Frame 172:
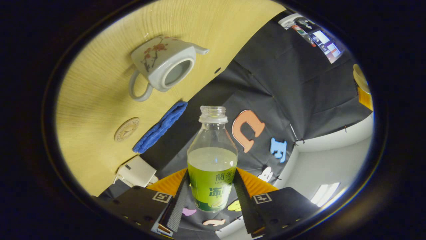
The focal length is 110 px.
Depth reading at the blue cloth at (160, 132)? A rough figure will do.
439 mm

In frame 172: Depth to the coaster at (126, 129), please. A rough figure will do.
209 mm

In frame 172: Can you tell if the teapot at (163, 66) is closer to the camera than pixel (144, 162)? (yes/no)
yes

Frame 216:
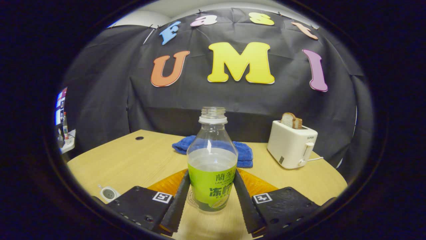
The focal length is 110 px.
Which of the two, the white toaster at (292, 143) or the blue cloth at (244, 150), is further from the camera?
the blue cloth

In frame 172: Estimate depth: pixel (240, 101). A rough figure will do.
864 mm

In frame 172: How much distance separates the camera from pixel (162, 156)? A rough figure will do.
595 mm

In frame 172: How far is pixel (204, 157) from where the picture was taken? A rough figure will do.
108 mm

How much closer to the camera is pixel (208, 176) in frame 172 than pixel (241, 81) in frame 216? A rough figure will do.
397 mm

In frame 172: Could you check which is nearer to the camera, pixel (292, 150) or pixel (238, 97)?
pixel (238, 97)

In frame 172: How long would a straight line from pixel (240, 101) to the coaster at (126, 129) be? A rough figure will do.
822 mm

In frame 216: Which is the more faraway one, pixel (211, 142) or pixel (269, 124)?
pixel (269, 124)

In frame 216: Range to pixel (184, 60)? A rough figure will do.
594 mm

